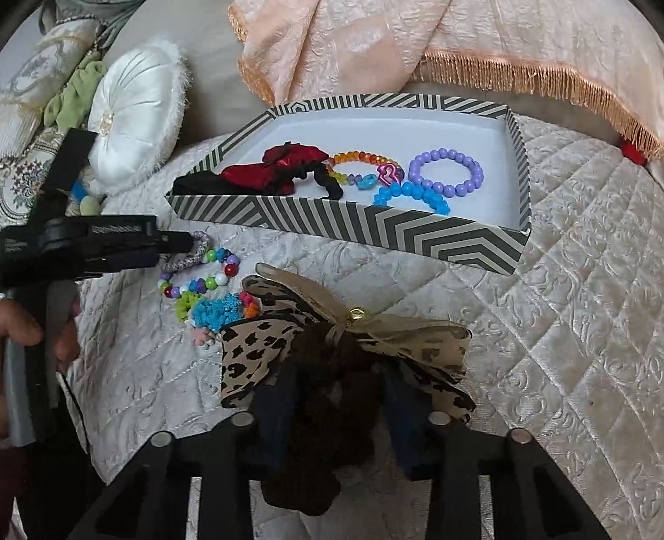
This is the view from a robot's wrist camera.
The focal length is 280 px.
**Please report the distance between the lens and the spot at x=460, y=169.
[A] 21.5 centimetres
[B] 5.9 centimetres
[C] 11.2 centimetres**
[A]

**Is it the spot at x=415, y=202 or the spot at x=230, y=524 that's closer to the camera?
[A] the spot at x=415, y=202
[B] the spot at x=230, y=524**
[B]

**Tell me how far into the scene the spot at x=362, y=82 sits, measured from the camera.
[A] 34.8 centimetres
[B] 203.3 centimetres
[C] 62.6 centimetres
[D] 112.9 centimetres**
[A]

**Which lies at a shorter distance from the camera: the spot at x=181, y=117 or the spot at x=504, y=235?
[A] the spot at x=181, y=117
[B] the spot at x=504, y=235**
[B]

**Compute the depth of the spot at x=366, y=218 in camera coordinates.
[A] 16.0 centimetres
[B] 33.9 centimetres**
[A]

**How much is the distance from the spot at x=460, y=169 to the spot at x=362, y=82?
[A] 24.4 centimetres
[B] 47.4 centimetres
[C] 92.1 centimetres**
[A]

